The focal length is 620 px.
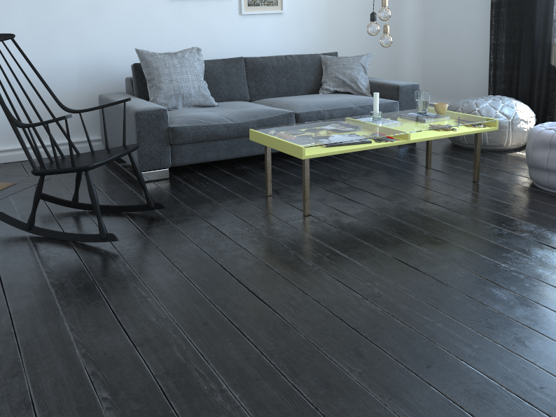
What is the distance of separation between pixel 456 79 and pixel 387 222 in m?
3.32

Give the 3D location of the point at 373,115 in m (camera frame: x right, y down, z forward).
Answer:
(0.60, -0.58, 3.83)

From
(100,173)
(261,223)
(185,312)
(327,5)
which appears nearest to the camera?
(185,312)

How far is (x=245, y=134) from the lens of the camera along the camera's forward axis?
427cm

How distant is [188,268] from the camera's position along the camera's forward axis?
2.71 metres

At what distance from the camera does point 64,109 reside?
3312mm

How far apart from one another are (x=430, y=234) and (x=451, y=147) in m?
1.99

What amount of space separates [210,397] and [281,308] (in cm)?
57

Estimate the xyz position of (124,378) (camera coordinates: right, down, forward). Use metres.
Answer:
(-0.47, 0.51, 1.93)

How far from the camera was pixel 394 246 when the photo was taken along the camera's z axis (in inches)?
114

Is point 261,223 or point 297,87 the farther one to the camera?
point 297,87

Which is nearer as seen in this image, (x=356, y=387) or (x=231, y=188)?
(x=356, y=387)

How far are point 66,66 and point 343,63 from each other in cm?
228

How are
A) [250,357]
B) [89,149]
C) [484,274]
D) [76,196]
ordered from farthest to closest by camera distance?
[89,149] → [76,196] → [484,274] → [250,357]

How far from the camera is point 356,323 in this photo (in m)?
2.24

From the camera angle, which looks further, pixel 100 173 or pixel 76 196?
pixel 100 173

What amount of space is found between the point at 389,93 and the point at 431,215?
1903 mm

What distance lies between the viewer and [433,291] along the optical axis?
2.47 meters

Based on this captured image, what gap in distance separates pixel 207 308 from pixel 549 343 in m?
1.17

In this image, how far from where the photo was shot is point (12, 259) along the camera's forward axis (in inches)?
111

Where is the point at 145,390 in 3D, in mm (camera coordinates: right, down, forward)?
(-389, 530, 1870)

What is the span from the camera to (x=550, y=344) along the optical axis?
6.88ft

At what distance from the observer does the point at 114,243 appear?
2993mm
